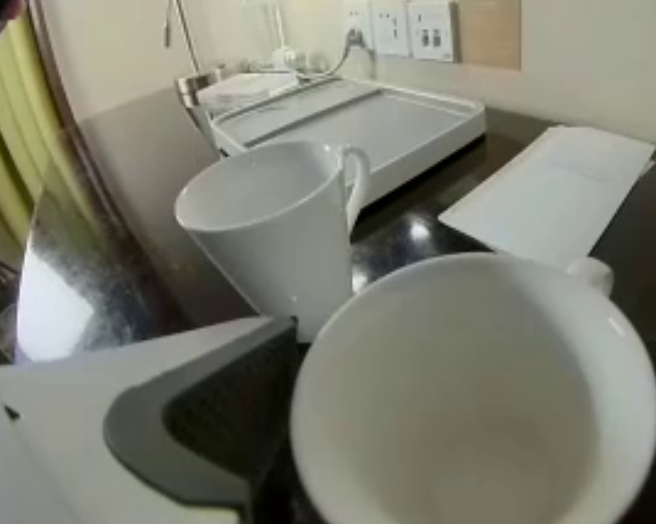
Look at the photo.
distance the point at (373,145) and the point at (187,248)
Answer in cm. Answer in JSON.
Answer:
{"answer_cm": 20.2}
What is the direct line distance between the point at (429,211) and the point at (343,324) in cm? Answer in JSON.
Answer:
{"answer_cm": 20.0}
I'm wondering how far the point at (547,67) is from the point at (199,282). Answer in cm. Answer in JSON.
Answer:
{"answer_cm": 41.0}
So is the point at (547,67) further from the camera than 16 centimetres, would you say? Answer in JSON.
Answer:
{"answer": true}
